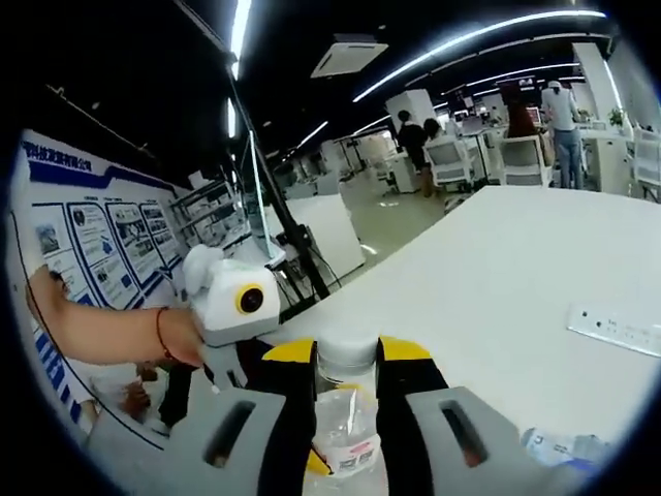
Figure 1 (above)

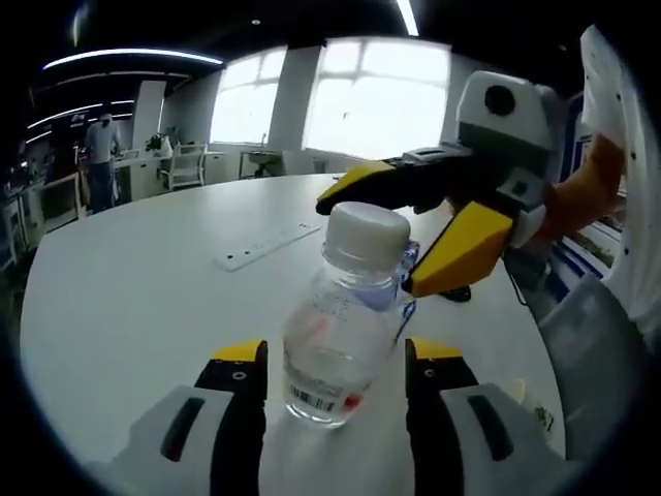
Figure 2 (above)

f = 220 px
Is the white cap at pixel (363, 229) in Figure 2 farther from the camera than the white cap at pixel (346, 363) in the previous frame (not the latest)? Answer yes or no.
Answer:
no
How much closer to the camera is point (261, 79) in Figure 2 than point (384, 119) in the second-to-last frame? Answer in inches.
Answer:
87.7 inches
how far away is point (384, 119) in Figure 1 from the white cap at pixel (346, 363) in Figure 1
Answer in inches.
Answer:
232.0 inches
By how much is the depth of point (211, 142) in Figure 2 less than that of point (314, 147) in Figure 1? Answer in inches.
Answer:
59.4 inches
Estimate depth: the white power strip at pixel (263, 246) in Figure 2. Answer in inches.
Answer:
16.0 inches
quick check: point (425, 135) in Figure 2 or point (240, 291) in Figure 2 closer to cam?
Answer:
point (240, 291) in Figure 2
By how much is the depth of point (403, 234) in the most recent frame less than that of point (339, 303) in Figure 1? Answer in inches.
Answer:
15.0 inches
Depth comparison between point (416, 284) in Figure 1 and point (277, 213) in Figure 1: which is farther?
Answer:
point (277, 213) in Figure 1
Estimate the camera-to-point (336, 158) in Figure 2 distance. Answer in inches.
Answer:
102.3 inches
